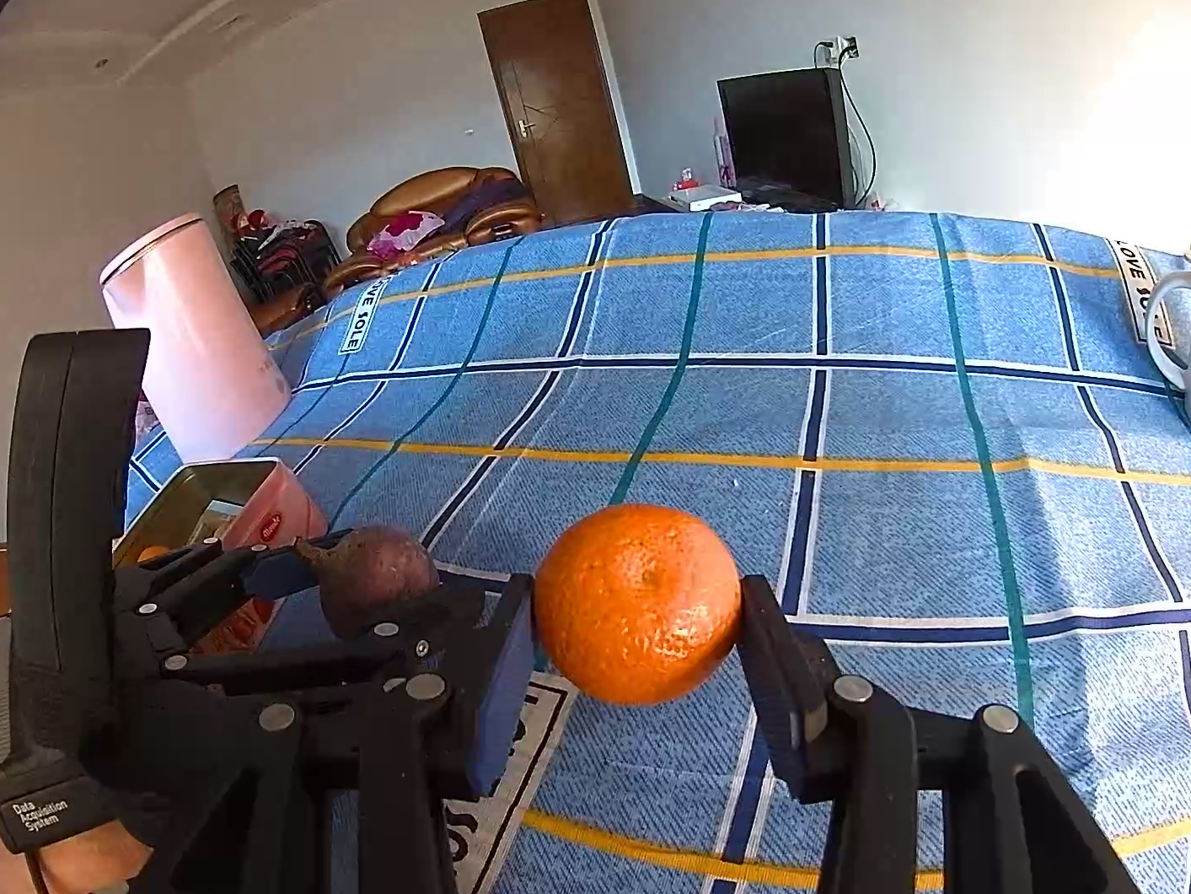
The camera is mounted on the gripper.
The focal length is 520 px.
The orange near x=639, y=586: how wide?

0.043m

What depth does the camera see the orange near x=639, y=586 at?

0.101m

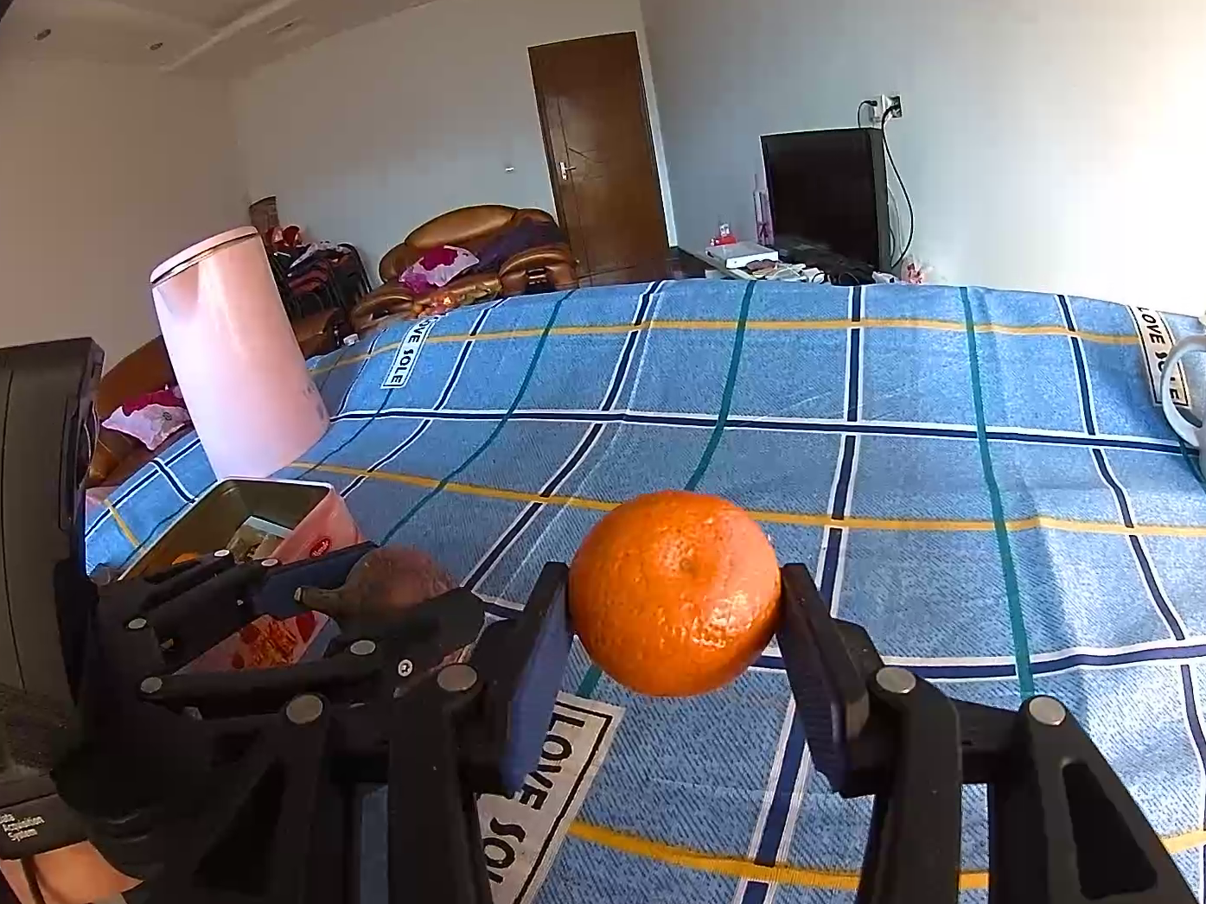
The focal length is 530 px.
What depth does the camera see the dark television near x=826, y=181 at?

1.542m

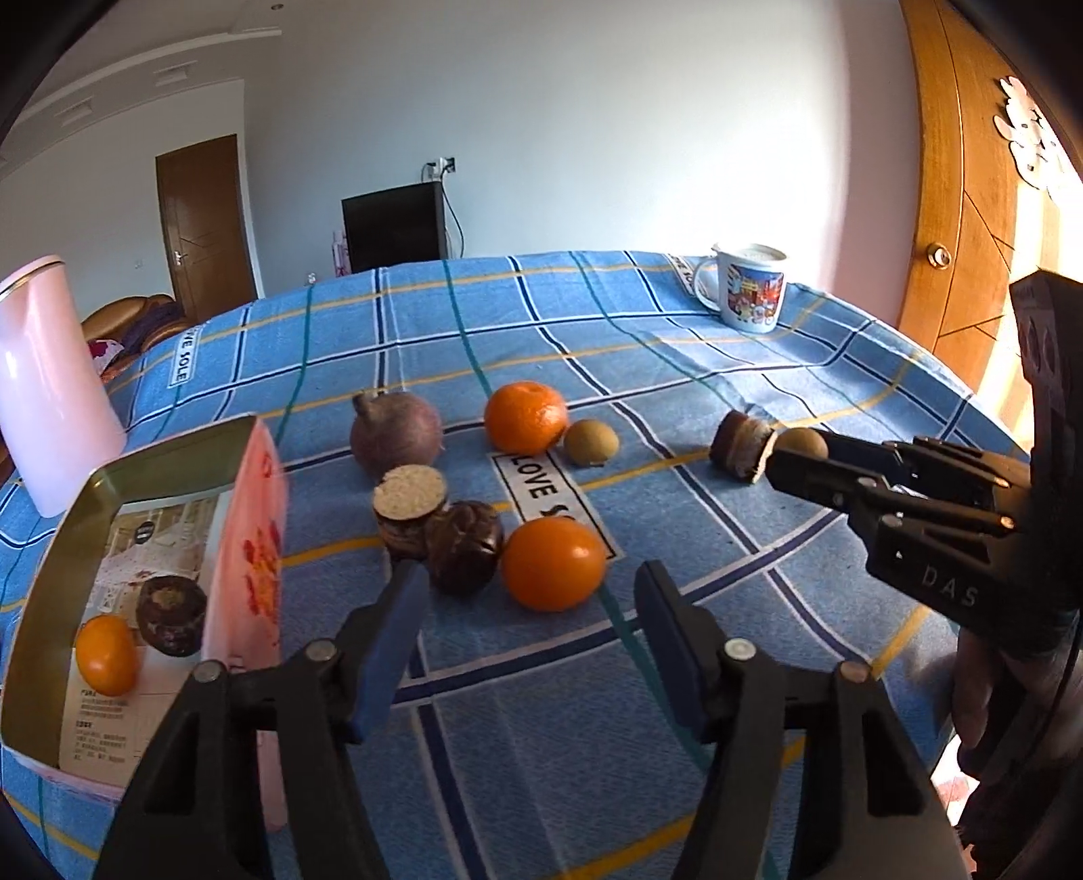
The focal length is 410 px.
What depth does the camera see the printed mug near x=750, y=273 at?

0.378m

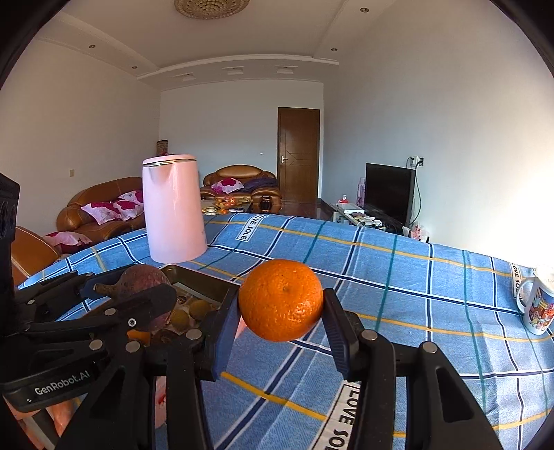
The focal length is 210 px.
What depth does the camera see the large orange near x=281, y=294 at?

0.102m

